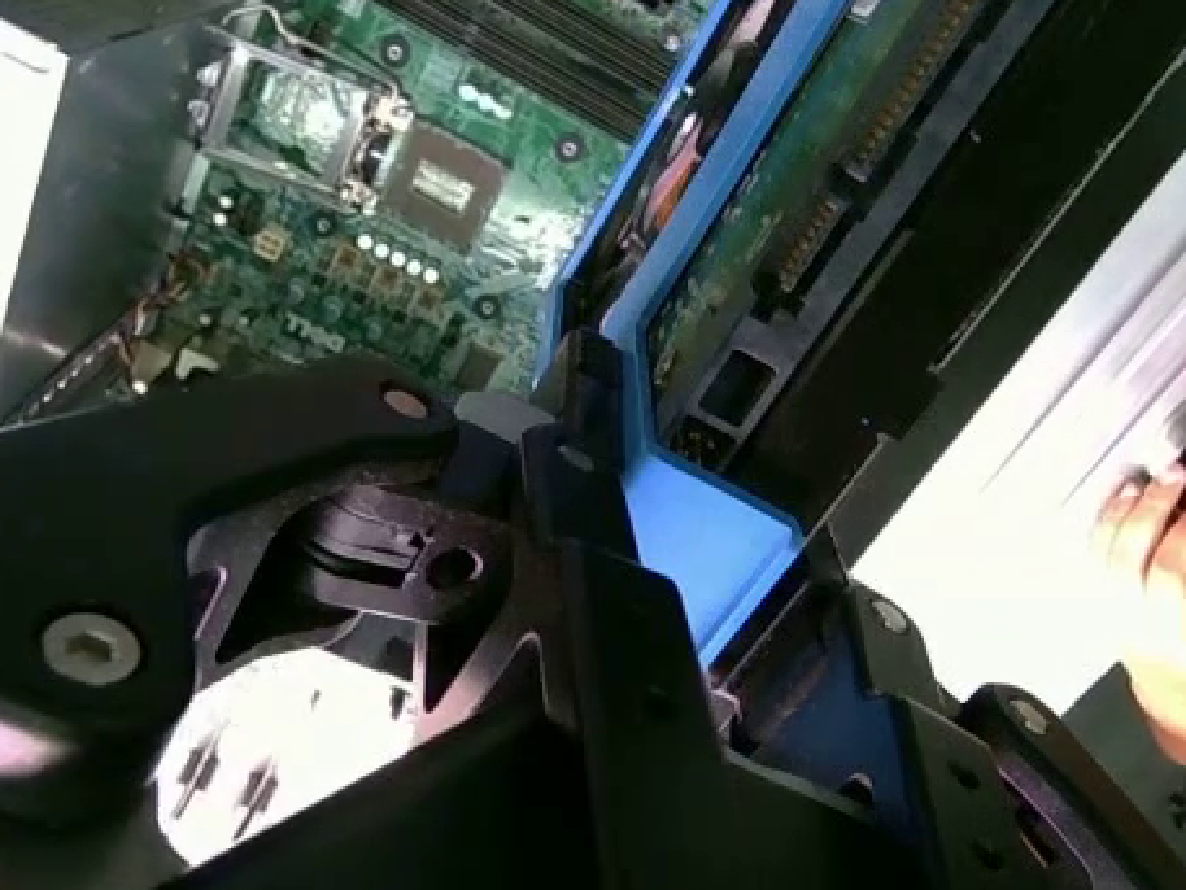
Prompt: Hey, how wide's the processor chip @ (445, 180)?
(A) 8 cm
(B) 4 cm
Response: (B) 4 cm

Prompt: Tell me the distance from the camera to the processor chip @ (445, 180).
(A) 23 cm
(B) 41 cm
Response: (B) 41 cm

